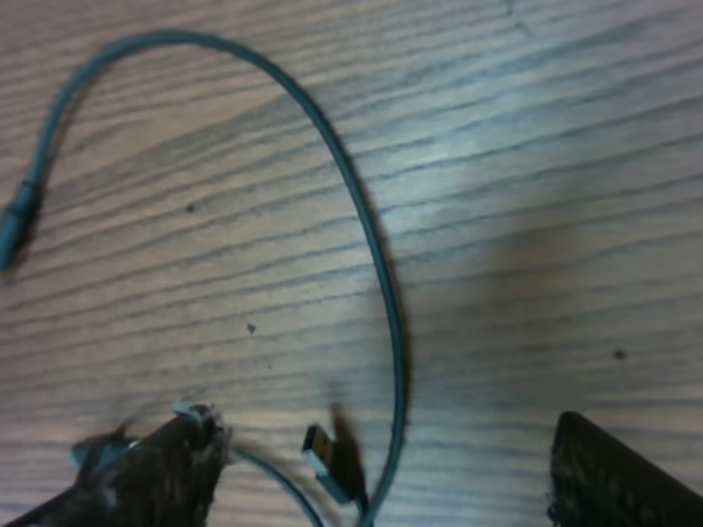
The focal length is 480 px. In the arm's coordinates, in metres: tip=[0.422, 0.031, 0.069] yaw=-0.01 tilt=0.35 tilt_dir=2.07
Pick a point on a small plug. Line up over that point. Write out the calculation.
Small plug: at (10, 233)
Spot straight below the gripper: (431, 333)
Offset right in the picture ≈ -0.172 m
Offset up in the picture ≈ 0.032 m
Picture right, in the arm's axes = (cos(yaw), sin(yaw)) = (cos(-0.01), sin(-0.01)) = (1.000, -0.010)
Picture up, in the arm's axes = (-sin(yaw), cos(yaw)) = (0.010, 1.000)
Move = offset right × picture right + offset up × picture up = -0.172 × (1.000, -0.010) + 0.032 × (0.010, 1.000) = (-0.172, 0.034) m
New position = tip + move = (0.422, 0.031) + (-0.172, 0.034) = (0.250, 0.065) m
Distance to move = √((-0.172)² + 0.034²) = 0.175 m
Lined up before moving (within 0.02 m)? 0.175 ≥ 0.02, so no
